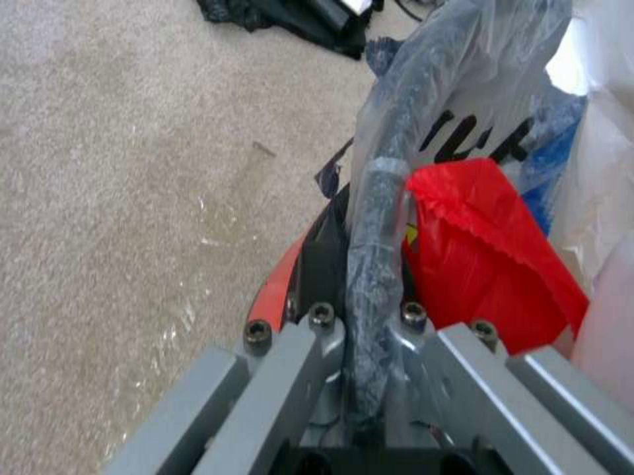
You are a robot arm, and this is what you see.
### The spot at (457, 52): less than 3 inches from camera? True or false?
false

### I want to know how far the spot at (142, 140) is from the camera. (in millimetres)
~487 millimetres

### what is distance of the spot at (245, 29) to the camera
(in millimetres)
~681 millimetres

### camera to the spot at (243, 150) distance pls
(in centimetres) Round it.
~55 centimetres

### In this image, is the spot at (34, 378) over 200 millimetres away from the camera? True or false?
true

